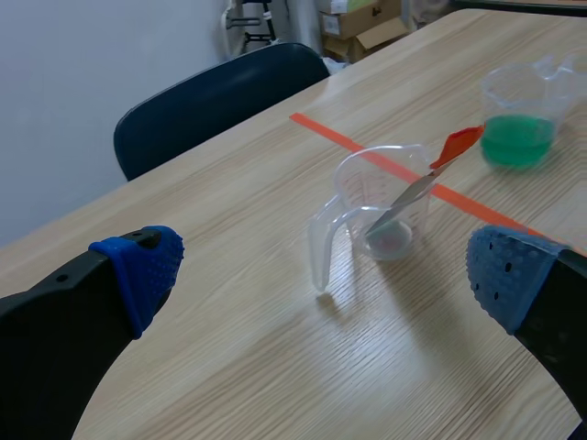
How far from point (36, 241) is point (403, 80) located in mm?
641

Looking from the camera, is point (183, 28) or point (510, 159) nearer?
point (510, 159)

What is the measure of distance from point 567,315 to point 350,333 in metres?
0.252

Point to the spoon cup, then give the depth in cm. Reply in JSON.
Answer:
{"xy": [385, 196], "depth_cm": 38.8}

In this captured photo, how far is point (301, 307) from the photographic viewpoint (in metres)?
0.348

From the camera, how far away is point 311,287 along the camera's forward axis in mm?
363

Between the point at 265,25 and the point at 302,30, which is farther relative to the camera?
the point at 302,30

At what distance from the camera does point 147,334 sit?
1.193ft

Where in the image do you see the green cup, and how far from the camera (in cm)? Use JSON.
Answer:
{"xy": [518, 120], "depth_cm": 37.6}

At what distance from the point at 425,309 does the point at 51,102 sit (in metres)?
0.913

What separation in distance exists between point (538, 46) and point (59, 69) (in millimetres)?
1016

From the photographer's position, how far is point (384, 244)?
1.102ft

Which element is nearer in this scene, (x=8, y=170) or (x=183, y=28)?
(x=8, y=170)

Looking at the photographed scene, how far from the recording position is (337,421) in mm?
270

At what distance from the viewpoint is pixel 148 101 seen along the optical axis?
61.6 cm

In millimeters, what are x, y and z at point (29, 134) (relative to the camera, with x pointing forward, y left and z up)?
(748, 561, 196)

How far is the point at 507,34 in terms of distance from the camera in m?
0.673

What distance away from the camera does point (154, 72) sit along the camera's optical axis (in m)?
1.265

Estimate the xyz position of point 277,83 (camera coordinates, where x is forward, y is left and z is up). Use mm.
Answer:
(693, 37, 277)
